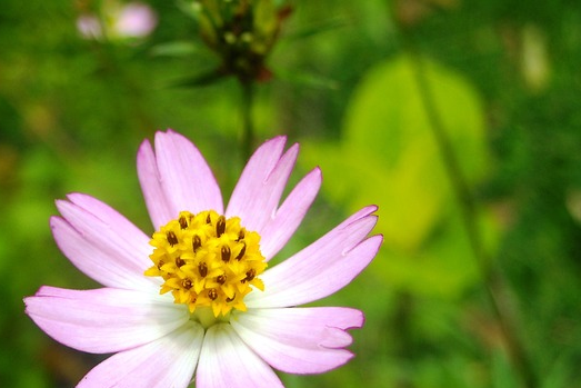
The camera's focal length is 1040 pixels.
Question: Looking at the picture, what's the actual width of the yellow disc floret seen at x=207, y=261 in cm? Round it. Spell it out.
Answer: One centimetre.

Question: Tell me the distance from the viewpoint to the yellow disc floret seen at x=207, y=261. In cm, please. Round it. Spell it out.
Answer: Ten centimetres.

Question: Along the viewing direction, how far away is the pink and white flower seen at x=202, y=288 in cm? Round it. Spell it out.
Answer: Ten centimetres.

